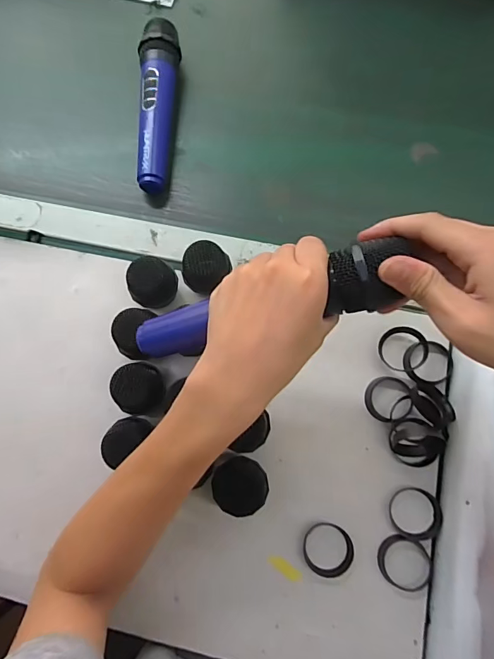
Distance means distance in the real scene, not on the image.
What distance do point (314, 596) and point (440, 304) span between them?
0.293 m

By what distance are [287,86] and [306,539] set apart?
1.843 ft

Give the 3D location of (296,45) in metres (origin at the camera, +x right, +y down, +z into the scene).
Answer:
(0.065, -0.379, 0.546)

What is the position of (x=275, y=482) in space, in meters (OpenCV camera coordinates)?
(0.026, 0.147, 0.394)

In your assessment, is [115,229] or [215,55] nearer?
[115,229]

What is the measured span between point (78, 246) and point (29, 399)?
0.171 metres

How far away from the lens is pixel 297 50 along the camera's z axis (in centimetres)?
54.8

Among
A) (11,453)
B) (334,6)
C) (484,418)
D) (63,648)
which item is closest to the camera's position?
(63,648)

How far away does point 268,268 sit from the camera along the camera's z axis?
25.2 cm

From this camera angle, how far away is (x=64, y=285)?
424 millimetres

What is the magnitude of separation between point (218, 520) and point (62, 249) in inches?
12.81

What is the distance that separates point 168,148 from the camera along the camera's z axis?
456mm

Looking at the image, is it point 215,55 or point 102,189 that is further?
point 215,55

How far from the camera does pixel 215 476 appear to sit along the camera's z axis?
36.3 centimetres

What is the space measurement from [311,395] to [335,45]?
46.4cm

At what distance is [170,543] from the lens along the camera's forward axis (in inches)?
15.00

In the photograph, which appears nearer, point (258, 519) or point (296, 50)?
point (258, 519)

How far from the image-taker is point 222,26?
1.743 ft

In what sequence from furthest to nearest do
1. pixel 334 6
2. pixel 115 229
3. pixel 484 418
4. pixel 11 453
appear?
1. pixel 334 6
2. pixel 115 229
3. pixel 11 453
4. pixel 484 418

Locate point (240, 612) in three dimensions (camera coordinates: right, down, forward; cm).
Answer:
(-0.6, 25.8, 37.2)

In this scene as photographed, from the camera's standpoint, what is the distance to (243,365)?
0.249 metres

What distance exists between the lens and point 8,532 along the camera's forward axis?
37.7 centimetres

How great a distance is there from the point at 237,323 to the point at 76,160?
1.154 feet
